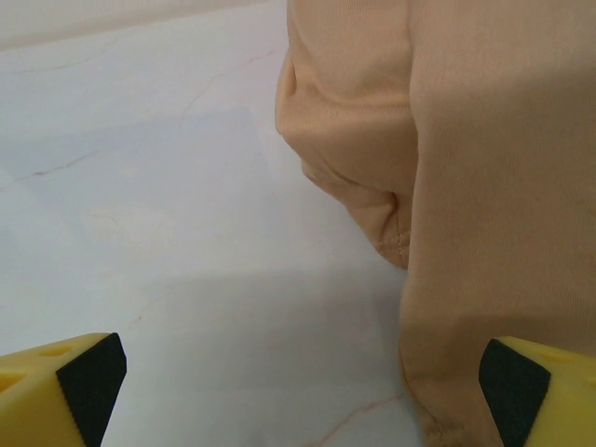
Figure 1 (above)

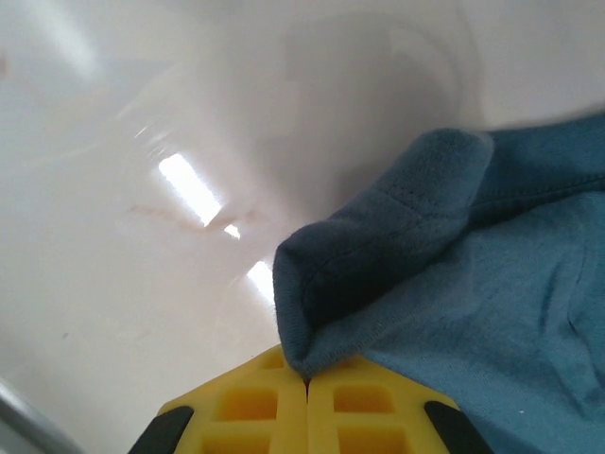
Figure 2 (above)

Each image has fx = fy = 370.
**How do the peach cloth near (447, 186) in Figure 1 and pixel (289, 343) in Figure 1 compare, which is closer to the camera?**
The peach cloth near (447, 186) in Figure 1

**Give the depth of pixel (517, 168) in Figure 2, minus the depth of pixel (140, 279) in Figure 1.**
-8.8 cm

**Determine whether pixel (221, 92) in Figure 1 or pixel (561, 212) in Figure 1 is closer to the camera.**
Pixel (561, 212) in Figure 1

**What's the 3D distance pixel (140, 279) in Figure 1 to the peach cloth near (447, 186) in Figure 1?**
~16.1 cm

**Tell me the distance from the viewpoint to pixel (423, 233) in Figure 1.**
~9.4 cm

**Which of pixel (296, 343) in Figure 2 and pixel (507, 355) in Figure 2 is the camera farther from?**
Pixel (507, 355) in Figure 2

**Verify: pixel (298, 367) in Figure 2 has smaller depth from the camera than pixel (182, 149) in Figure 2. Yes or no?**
Yes

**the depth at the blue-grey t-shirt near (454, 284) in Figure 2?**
~10.0 cm

